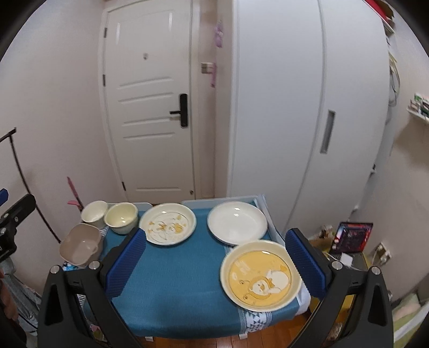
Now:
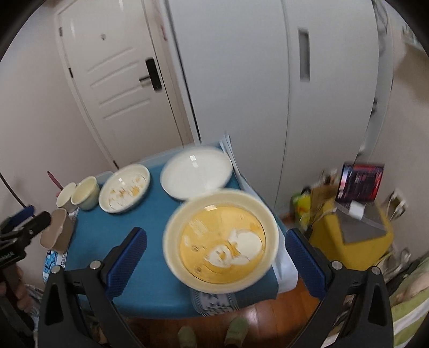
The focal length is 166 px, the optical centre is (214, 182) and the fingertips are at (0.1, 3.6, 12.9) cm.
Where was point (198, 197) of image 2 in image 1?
[242, 243]
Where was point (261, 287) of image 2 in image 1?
[288, 308]
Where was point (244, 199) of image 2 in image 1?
[277, 248]
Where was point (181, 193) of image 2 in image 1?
[225, 237]
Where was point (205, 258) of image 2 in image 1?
[249, 289]
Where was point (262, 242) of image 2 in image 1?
[289, 278]
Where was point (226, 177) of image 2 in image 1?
[262, 230]
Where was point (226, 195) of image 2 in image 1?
[265, 244]
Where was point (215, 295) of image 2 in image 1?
[258, 314]
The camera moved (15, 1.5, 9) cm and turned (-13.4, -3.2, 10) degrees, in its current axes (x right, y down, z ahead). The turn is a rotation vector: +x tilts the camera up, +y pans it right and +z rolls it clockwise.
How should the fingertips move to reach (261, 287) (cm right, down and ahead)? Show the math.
Same point in image 1: (288, 308)
Lens distortion: too large to triangulate
Depth ≈ 21.8 cm
Right of the camera ≈ 7.5 cm
Down from the camera ≈ 16.8 cm
Offset = (right, down, depth) - fingertips = (7.5, 16.8, 21.8) - (0.1, 3.6, 12.9) = (7.4, 13.2, 8.9) cm
Between the fingers? no
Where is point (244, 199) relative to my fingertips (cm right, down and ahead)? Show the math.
Same point in image 1: (277, 248)
Lens distortion: too large to triangulate
Depth ≈ 31.3 cm
Right of the camera = (x - centre x) · depth / focal length = (244 - 214) · 31.3 / 166 = 5.7 cm
Down from the camera = (y - centre y) · depth / focal length = (199 - 182) · 31.3 / 166 = 3.2 cm
Offset = (right, down, depth) - fingertips = (5.7, 3.2, 31.3) - (0.1, 3.6, 12.9) = (5.6, -0.4, 18.4) cm
Between the fingers? no
